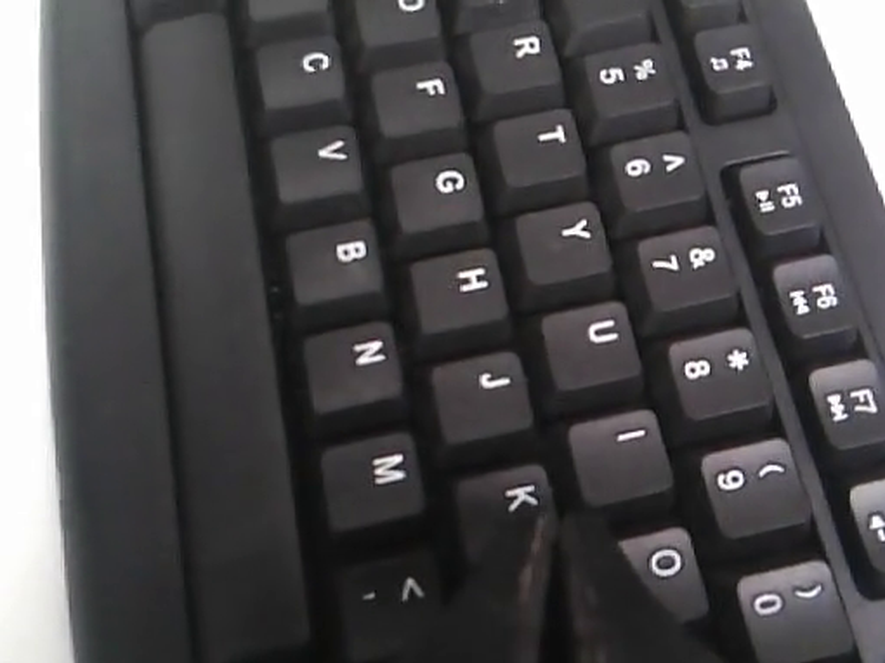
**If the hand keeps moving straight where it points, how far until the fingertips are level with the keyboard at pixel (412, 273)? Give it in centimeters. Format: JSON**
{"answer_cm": 3.7}

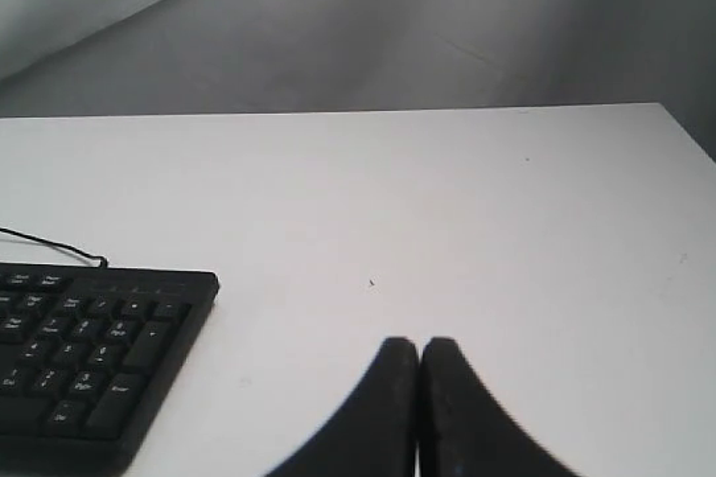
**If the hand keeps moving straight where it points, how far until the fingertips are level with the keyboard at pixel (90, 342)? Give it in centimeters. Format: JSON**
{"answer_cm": 19.7}

